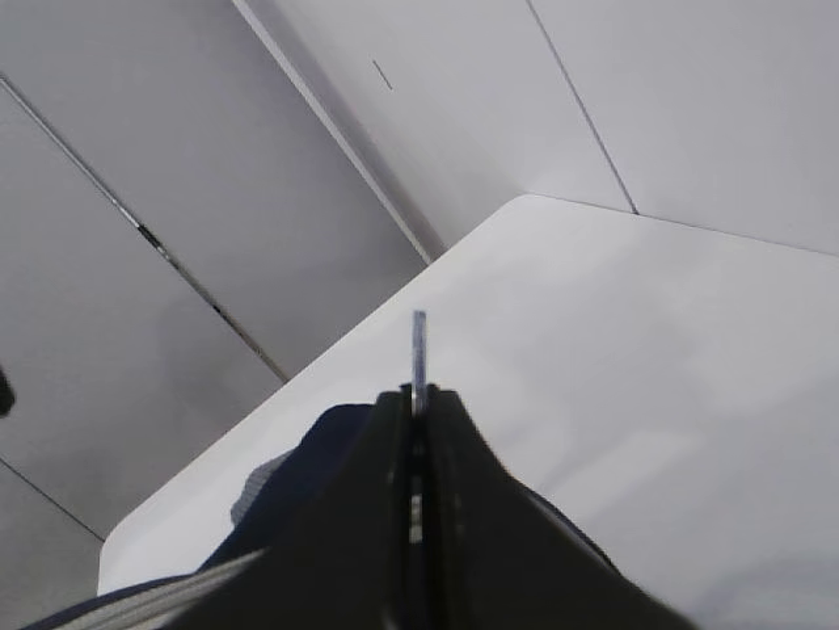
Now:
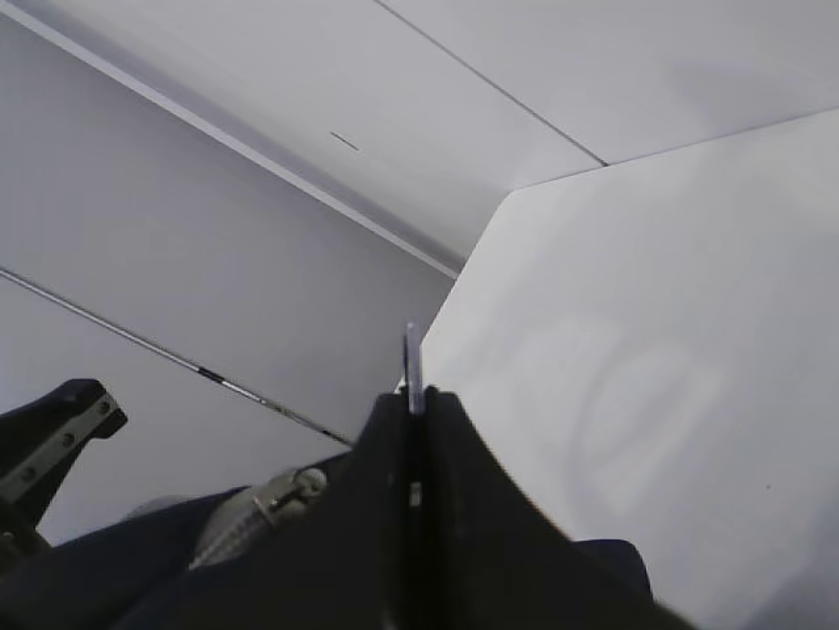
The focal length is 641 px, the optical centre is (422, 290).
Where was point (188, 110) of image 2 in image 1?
out of view
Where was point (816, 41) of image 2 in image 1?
out of view
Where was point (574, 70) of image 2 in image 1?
[662, 127]
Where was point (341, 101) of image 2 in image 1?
[408, 43]
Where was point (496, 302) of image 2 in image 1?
[488, 290]
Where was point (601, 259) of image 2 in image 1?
[613, 295]
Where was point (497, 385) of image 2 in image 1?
[477, 366]
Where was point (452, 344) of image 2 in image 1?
[431, 310]
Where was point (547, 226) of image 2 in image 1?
[560, 242]
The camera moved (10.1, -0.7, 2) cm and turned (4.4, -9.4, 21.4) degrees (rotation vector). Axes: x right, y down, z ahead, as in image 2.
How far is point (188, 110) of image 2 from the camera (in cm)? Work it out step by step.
Match in image 1: out of view, so can't triangulate
Estimated depth ≈ 109.8 cm
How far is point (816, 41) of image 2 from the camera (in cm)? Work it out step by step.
Match in image 1: out of view, so can't triangulate
Estimated depth ≈ 31.5 cm
